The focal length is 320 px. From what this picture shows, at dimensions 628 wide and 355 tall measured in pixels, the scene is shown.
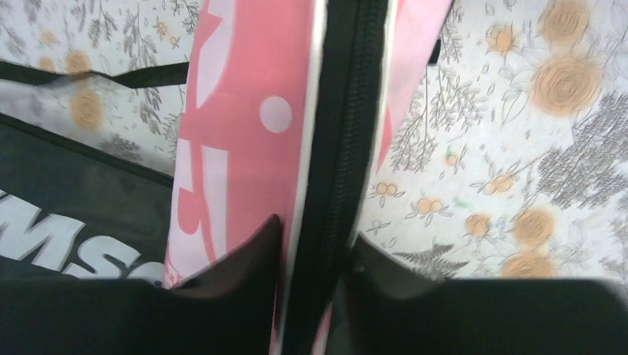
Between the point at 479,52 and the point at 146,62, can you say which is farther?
the point at 146,62

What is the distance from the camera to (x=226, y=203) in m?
0.171

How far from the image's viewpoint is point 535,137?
23.2 centimetres

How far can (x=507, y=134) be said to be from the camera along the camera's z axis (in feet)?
0.772

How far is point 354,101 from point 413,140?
0.559 ft

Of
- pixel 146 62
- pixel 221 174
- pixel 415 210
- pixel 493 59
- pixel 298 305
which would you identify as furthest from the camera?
pixel 146 62

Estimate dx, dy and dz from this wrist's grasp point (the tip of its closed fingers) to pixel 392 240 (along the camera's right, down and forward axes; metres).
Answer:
(0.068, 0.033, 0.123)

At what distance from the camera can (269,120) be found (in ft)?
0.508

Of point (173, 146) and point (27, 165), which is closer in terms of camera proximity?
point (27, 165)

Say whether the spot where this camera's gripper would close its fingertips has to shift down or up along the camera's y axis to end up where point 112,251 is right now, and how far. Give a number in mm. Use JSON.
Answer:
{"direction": "down", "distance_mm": 35}

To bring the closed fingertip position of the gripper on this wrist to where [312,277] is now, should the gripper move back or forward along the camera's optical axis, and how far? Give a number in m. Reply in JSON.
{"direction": "back", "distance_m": 0.038}

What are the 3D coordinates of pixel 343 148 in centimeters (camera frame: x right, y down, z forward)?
(0.8, -1.0, 9.8)

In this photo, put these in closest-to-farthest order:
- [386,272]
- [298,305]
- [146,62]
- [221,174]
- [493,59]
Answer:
[386,272] < [298,305] < [221,174] < [493,59] < [146,62]

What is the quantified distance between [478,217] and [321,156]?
20.3 centimetres

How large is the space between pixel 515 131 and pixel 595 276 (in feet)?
0.426

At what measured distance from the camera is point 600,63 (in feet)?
0.700

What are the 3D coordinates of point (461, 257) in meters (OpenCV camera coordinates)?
(0.120, 0.063, 0.263)

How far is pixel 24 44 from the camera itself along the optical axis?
1.026 ft

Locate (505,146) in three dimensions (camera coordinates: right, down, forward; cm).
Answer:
(14.2, -2.6, 23.7)

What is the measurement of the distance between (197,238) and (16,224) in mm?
158

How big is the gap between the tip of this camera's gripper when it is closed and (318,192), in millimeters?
49

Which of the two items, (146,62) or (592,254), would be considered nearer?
(592,254)

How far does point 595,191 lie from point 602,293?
26.3 cm

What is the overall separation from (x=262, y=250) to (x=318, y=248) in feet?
0.064

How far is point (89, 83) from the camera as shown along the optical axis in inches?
12.05

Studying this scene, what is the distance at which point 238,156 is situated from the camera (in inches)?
6.46

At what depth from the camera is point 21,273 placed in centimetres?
24.2
